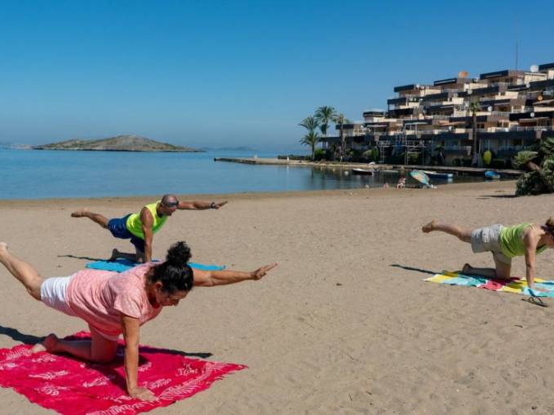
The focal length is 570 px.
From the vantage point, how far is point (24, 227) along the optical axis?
48.7 feet

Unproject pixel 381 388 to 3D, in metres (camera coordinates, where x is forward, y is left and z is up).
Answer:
(4.70, -0.87, -1.51)

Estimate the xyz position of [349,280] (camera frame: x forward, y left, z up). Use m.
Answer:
(8.50, -1.09, -1.10)

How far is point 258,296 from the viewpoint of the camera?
25.6 ft

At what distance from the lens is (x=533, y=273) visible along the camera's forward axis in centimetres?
730

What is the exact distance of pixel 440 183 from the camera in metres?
50.7

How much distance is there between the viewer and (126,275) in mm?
4601

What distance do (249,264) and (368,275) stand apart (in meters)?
2.30

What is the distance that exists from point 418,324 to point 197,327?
2510mm

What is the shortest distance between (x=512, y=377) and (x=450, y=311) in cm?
194

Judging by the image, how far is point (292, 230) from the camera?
13.8 meters

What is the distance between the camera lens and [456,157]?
7812 centimetres

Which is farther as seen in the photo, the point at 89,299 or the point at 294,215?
the point at 294,215

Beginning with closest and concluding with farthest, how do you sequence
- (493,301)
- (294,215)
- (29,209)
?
(493,301) < (294,215) < (29,209)

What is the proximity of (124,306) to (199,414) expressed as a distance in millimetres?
1017

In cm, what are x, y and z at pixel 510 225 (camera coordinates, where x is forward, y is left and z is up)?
(1418, -589, -45)

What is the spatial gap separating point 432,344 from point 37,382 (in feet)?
12.1

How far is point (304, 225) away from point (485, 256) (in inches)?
213

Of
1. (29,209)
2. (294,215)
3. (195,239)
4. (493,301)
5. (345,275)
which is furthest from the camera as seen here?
(29,209)

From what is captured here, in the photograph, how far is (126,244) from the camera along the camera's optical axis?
12.2 metres

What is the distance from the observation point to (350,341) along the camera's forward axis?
586 centimetres

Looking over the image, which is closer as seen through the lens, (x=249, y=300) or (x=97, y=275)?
(x=97, y=275)
